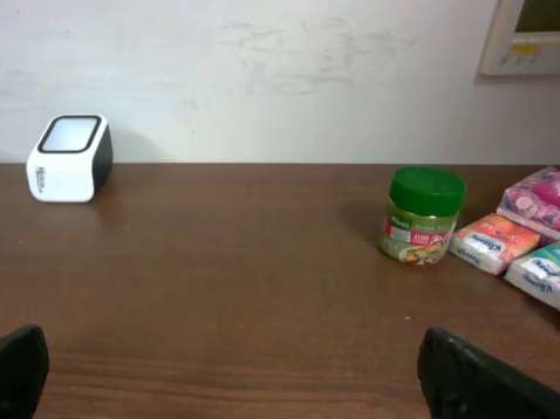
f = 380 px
From the tips of the fingers, how far forward along the approach axis is the jar?
(A) 0.255 m
(B) 1.219 m
(C) 0.557 m
(D) 2.665 m
Answer: A
Please say whether the jar lies to the right of the robot's hand.
(A) No
(B) Yes
Answer: B
